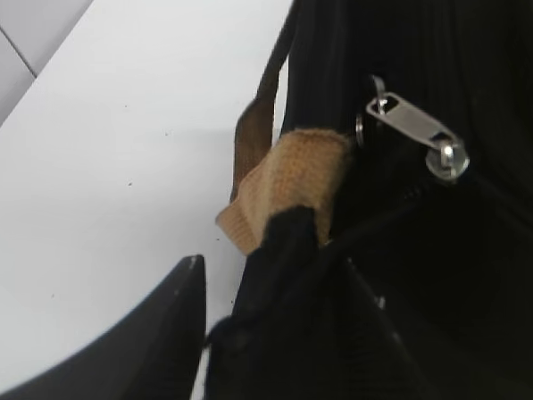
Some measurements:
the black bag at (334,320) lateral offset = Right by 1.6 centimetres
